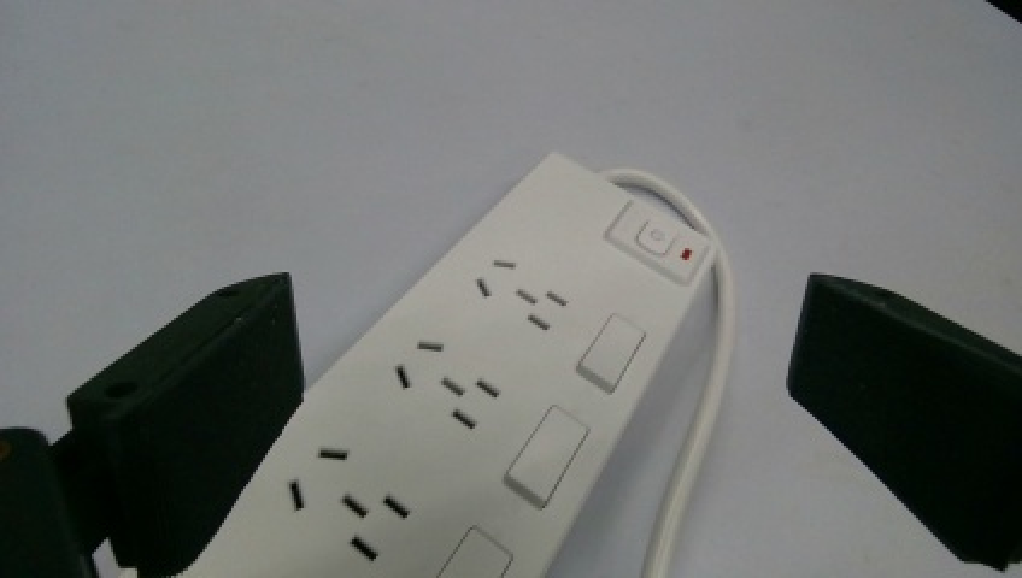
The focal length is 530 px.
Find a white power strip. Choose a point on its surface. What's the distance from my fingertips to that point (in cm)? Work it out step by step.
Where the fingertips would meet: at (557, 298), depth ~ 11.2 cm
White power strip: at (423, 480), depth ~ 14.8 cm
Forward = object depth - fingertip depth = 14.8 - 11.2 = 3.6 cm
Right of the fingertips ~ -3.5 cm
Down from the fingertips ~ 5.2 cm
Total distance = sqrt(forward**2 + right**2 + down**2) = sqrt(3.6**2 + (-3.5)**2 + 5.2**2) = 7.2 cm
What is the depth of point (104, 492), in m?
0.058
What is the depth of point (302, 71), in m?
0.281
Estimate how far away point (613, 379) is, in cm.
17.3
